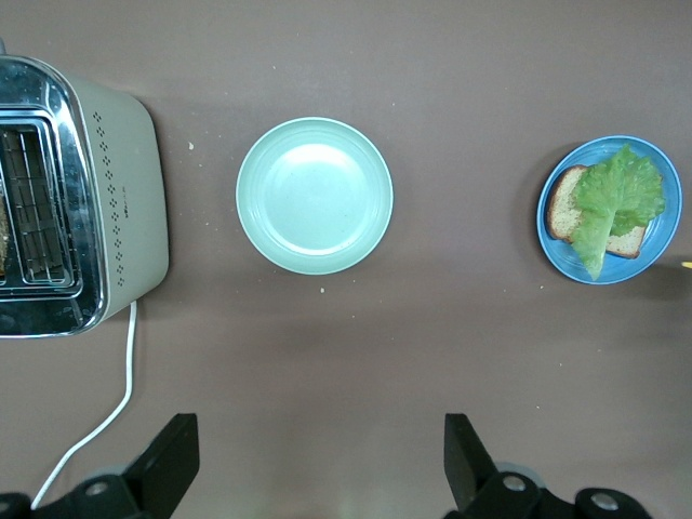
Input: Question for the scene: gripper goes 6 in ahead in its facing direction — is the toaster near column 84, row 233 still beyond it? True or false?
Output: true
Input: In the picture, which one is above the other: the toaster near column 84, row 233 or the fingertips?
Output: the toaster near column 84, row 233
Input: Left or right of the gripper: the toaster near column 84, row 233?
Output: left
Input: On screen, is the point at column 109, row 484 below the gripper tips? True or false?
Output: true
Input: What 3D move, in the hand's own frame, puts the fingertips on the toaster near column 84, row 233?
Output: 8.9 in left, then 2.8 in up, then 8.4 in forward
